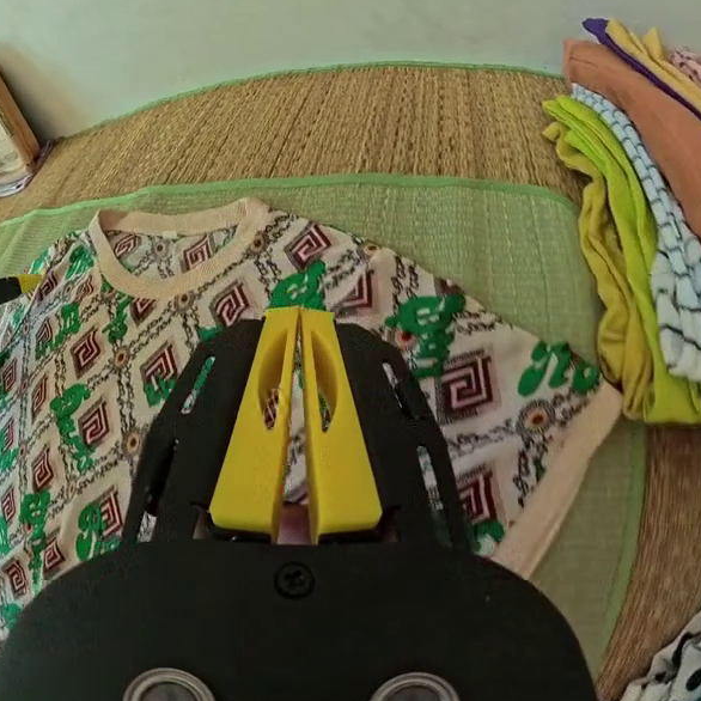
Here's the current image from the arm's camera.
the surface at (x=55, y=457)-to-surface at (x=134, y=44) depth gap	97 millimetres.
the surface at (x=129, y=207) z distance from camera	309 millimetres.
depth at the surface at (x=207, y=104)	366 millimetres.
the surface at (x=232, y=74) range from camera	371 millimetres.
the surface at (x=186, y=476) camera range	63 millimetres.
